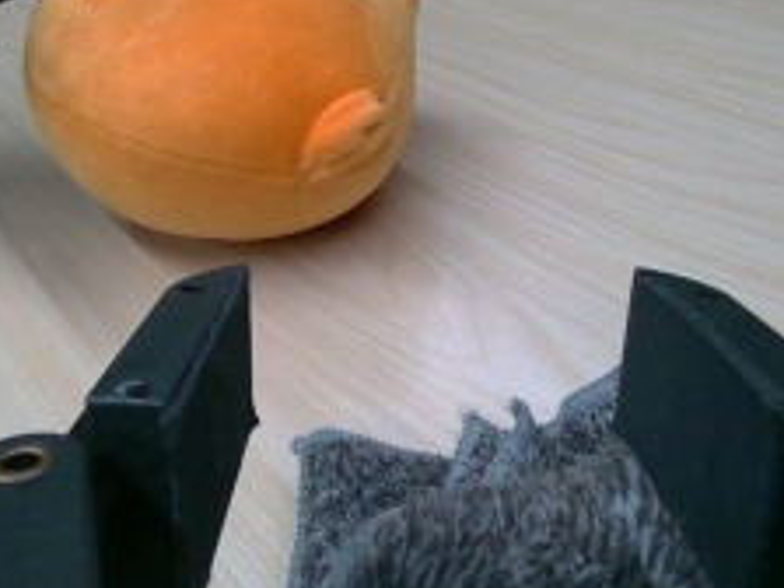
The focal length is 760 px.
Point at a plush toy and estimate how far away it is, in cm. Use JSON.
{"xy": [222, 43], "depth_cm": 23.7}
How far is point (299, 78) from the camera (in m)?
0.238
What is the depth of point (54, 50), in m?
0.253
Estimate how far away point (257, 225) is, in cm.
26.2
